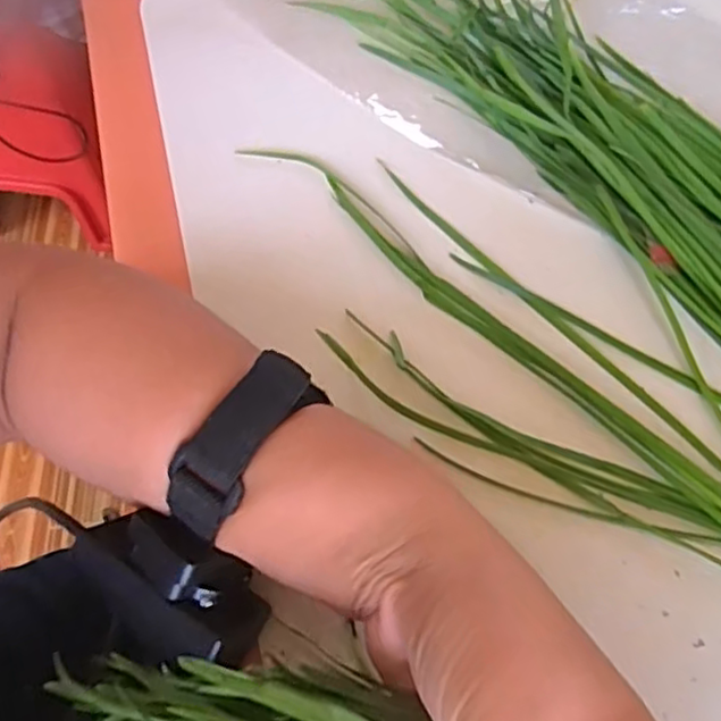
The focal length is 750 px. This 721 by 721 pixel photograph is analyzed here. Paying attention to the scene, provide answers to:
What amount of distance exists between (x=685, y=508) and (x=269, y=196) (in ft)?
0.81

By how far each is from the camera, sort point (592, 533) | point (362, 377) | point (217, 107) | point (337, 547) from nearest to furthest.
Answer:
point (337, 547), point (592, 533), point (362, 377), point (217, 107)

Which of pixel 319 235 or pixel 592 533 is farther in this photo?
pixel 319 235

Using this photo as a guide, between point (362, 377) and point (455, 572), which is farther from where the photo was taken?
point (362, 377)

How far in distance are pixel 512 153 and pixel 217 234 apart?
0.16 m

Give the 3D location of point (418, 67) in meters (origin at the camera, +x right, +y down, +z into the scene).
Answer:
(0.035, -0.176, 0.433)

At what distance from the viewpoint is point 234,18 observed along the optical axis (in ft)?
1.53

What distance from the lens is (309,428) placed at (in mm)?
260

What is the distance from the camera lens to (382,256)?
0.37 m

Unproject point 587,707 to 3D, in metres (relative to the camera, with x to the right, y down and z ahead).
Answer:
(0.059, 0.089, 0.202)

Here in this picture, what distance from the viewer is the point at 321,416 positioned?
0.870ft

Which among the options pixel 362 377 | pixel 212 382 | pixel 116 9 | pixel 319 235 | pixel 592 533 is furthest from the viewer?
pixel 116 9

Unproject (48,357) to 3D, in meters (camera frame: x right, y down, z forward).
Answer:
(-0.116, -0.002, 0.281)

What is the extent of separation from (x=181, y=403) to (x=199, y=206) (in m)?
0.17

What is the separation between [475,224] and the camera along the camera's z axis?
388 millimetres

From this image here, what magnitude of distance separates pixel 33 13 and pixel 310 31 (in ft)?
2.14

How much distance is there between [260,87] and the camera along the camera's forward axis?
435mm

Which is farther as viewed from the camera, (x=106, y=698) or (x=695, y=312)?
(x=695, y=312)

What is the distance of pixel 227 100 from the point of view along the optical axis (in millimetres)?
433

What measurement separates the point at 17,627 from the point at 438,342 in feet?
0.94

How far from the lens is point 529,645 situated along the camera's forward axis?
20.4 cm

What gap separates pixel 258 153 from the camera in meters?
0.41

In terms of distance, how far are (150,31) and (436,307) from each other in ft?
0.90
